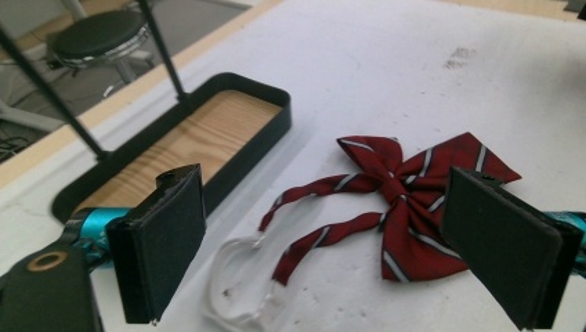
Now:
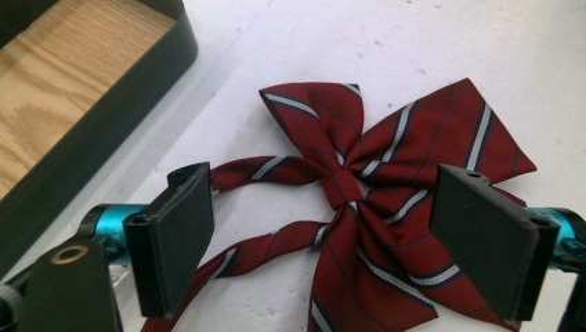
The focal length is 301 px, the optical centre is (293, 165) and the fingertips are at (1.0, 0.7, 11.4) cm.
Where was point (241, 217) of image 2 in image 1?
[329, 212]
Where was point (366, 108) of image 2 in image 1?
[404, 150]
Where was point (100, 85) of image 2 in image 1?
[237, 140]
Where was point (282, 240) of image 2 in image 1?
[358, 222]
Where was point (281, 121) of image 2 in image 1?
[351, 154]
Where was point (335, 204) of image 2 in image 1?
[391, 199]
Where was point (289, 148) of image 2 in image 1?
[358, 170]
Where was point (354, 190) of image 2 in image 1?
[402, 190]
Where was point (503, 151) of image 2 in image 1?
[497, 168]
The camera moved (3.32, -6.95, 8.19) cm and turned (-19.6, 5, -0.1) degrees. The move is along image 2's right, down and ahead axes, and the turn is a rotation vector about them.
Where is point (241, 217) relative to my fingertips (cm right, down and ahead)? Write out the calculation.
Same point in image 1: (329, 212)
Lens distortion: small
Corrected for the turn = (329, 212) rotated by (19.6, -5, 0.1) degrees = (302, 108)
Parallax in y = 108 − 217 = -109 px
Pixels from centre = 108 − 165 = -57 px
Depth = (focal length × move down − pixels from centre × move ahead) ÷ parallax = (301 × (-6.95) − (-57) × 8.19) ÷ (-109) = (-2091.95 − (-466.83)) ÷ (-109) = -1625.12 ÷ (-109) = 14.9 cm
Right of the camera = (x − centre x) × depth ÷ focal length = (241 − 293) × 14.9 ÷ 301 = -2.6 cm
Down from the camera = (y − centre y) × depth ÷ focal length = (217 − 165) × 14.9 ÷ 301 = 2.6 cm
Offset = (right, down, depth) − fingertips = (-2.6, 2.6, 14.9) − (1.0, 0.7, 11.4) = (-3.6, 1.9, 3.5) cm
Would closing now pinch that exact spot? no
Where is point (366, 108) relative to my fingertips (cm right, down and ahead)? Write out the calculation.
Same point in image 1: (404, 150)
Lens distortion: small
Corrected for the turn = (404, 150) rotated by (19.6, -5, 0.1) degrees = (382, 43)
Parallax in y = 43 − 108 = -65 px
Pixels from centre = 43 − 165 = -122 px
Depth = (focal length × move down − pixels from centre × move ahead) ÷ parallax = (301 × (-6.95) − (-122) × 8.19) ÷ (-65) = (-2091.95 − (-999.18)) ÷ (-65) = -1092.77 ÷ (-65) = 16.8 cm
Right of the camera = (x − centre x) × depth ÷ focal length = (366 − 293) × 16.8 ÷ 301 = 4.1 cm
Down from the camera = (y − centre y) × depth ÷ focal length = (108 − 165) × 16.8 ÷ 301 = -3.2 cm
Offset = (right, down, depth) − fingertips = (4.1, -3.2, 16.8) − (1.0, 0.7, 11.4) = (3.1, -3.9, 5.4) cm
Would closing now pinch that exact spot? no
